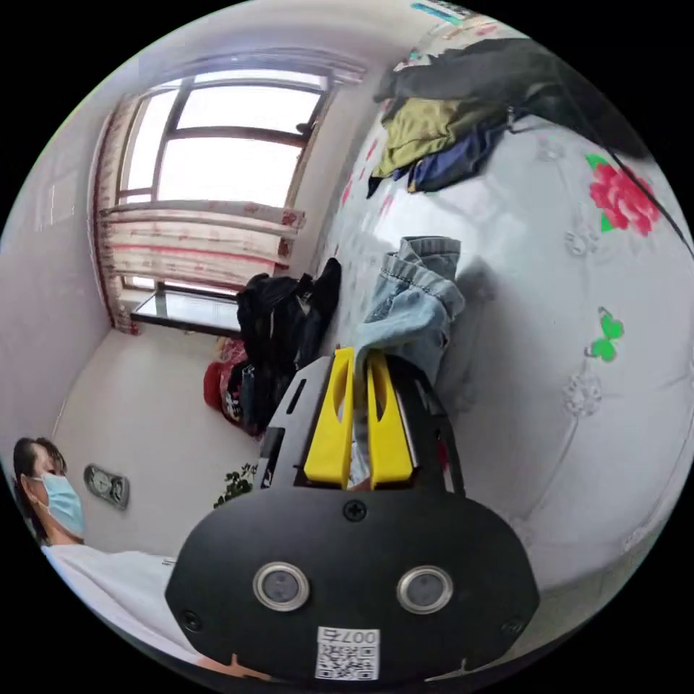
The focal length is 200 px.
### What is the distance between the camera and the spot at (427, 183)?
About 28.2 cm.

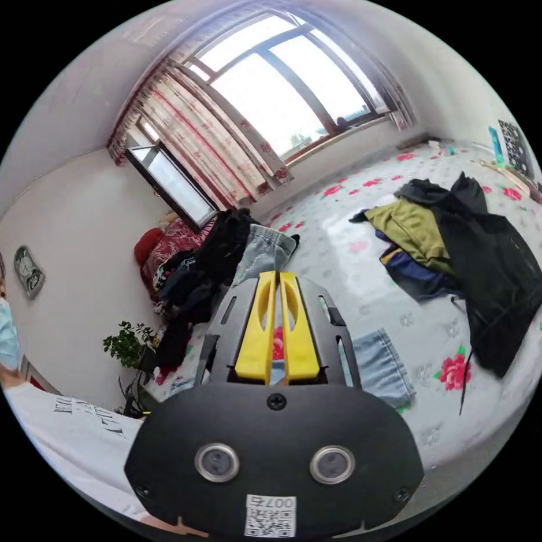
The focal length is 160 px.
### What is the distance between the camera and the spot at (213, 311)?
About 102.7 cm.

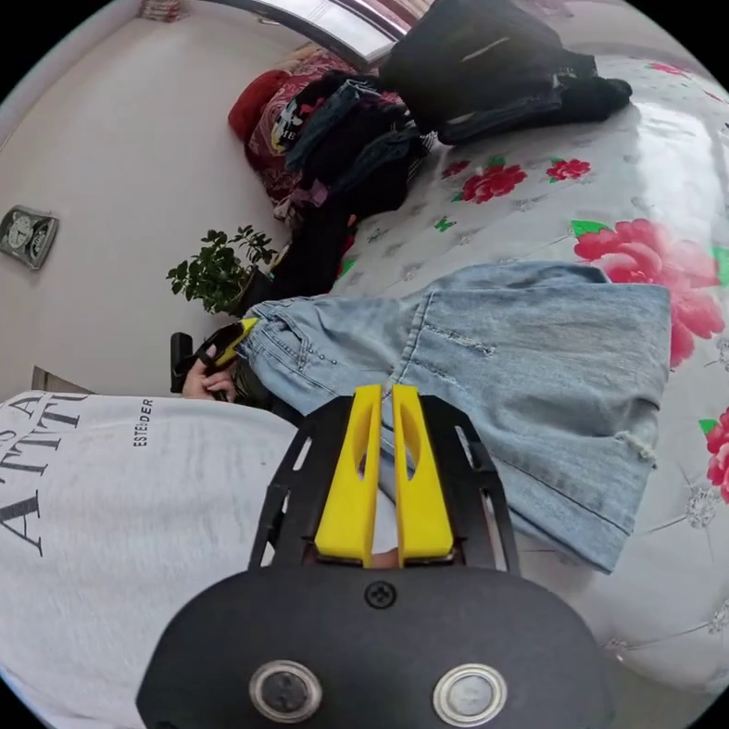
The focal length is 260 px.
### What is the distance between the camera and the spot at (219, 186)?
About 112.3 cm.

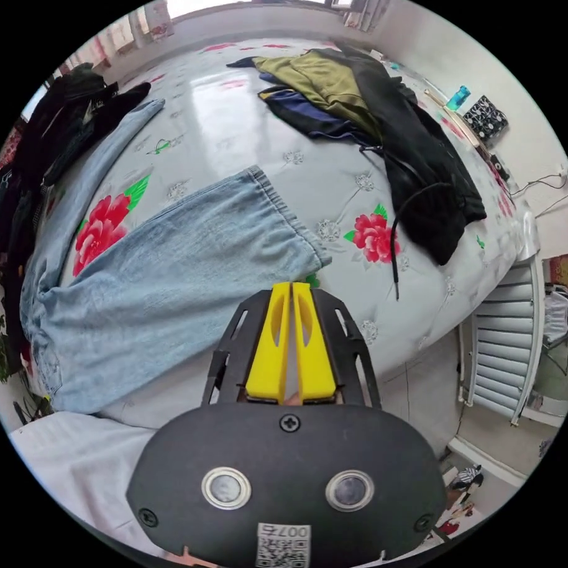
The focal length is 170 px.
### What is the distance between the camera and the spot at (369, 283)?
About 22.2 cm.

